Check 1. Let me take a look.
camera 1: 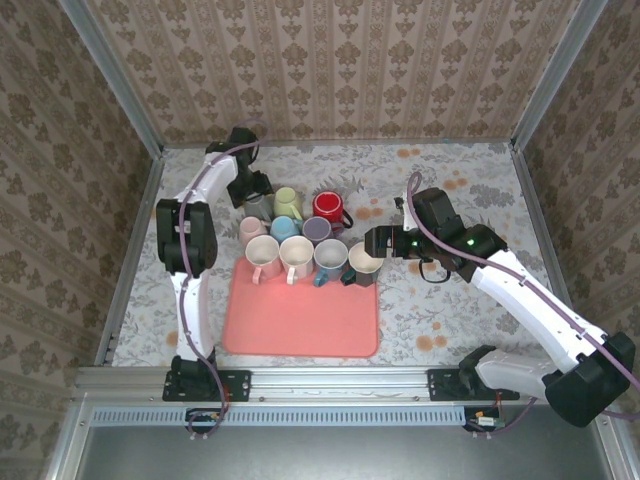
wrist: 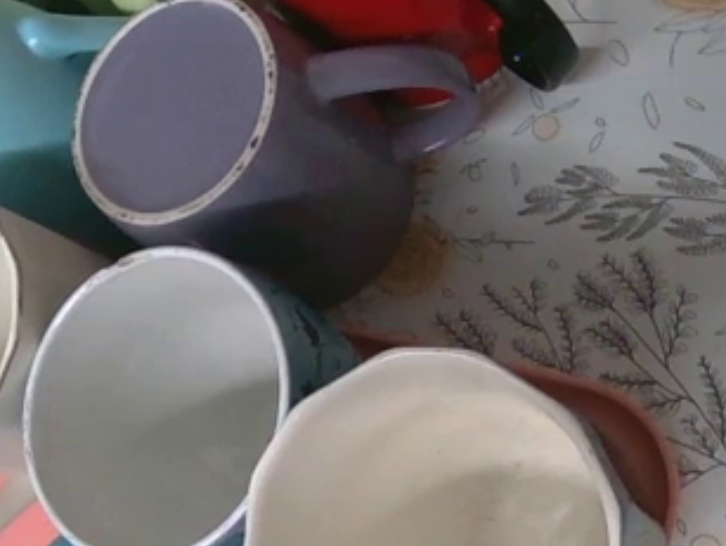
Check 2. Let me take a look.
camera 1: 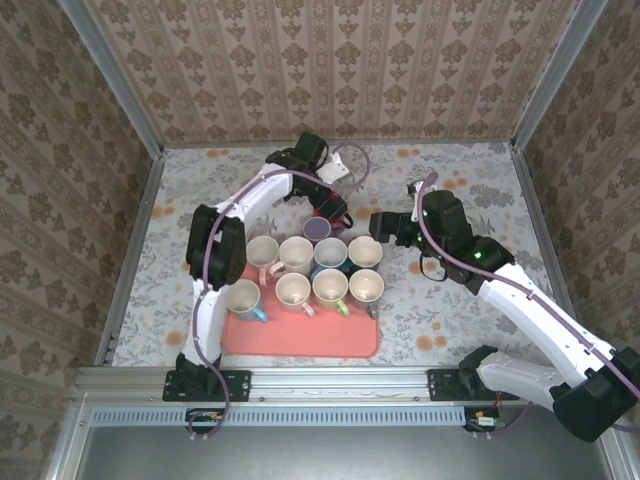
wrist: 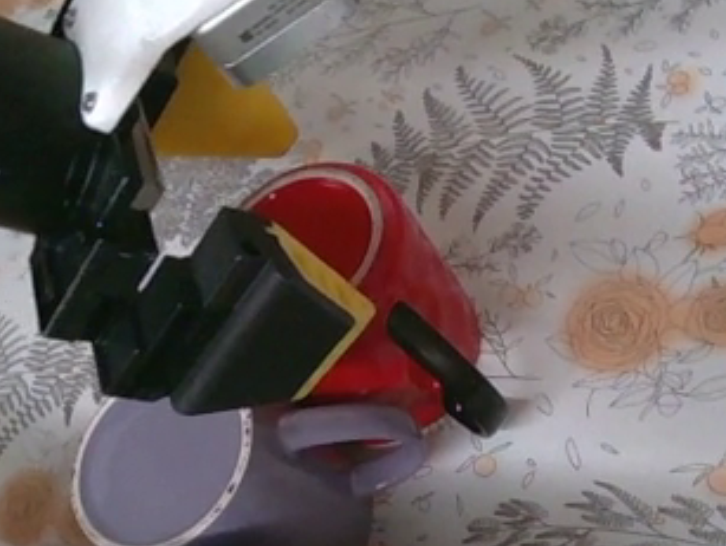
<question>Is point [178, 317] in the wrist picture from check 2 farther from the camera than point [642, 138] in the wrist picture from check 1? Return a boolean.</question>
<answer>False</answer>
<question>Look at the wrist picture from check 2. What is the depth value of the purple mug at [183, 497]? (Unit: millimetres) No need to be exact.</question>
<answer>Around 300 mm.</answer>
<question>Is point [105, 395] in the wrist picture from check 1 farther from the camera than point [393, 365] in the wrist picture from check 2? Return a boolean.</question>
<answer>False</answer>
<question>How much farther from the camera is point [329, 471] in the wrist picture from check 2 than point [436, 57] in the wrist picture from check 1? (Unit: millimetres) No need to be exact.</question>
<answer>51 mm.</answer>
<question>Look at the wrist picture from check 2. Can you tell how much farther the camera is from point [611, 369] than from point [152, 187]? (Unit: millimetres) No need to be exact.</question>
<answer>Around 103 mm.</answer>
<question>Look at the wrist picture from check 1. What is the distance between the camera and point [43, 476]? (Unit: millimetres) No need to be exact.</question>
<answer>Around 240 mm.</answer>
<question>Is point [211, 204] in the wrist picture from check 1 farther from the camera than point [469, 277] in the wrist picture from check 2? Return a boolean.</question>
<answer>False</answer>
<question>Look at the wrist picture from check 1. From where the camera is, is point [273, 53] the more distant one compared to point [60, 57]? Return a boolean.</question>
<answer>False</answer>
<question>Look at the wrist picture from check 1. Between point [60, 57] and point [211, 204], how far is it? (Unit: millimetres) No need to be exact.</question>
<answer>Around 87 mm.</answer>
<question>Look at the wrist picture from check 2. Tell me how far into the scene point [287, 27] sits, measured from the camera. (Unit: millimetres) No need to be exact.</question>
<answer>Around 249 mm.</answer>
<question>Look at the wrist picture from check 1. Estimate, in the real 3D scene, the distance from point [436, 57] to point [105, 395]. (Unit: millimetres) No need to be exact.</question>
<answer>Around 140 mm.</answer>
